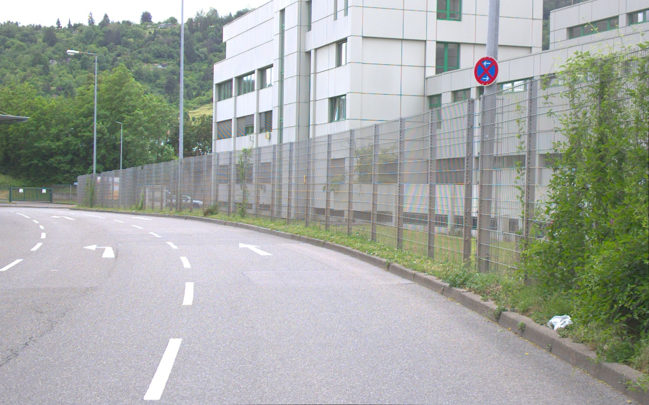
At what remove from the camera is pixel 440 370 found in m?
9.44

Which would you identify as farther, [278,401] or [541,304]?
[541,304]

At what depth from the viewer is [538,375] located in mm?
9274

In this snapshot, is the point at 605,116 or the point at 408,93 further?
the point at 408,93

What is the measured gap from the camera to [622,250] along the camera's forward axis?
928 centimetres

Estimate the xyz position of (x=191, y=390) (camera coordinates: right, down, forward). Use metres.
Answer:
(-0.96, 1.40, 8.49)

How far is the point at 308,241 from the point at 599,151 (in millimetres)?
18539

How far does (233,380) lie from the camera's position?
29.7 feet

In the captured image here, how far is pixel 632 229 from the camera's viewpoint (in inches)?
387

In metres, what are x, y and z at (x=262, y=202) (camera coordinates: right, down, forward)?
(-2.08, 0.13, 39.97)

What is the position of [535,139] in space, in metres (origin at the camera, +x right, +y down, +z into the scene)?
(2.51, -0.69, 13.67)

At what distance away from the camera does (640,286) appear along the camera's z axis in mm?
9302

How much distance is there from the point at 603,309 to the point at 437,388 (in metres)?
1.91

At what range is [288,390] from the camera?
8546mm

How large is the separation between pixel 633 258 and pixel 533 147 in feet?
15.1

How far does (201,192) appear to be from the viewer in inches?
2004

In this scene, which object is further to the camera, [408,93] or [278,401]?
[408,93]

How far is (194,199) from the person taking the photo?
52.9 meters

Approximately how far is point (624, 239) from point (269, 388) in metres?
3.64

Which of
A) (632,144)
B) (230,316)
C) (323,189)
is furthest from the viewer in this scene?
(323,189)

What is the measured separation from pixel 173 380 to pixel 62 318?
449 centimetres

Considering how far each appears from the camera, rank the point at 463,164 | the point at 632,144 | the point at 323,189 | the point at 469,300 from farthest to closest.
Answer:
the point at 323,189 → the point at 463,164 → the point at 469,300 → the point at 632,144

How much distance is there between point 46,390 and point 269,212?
3010 centimetres
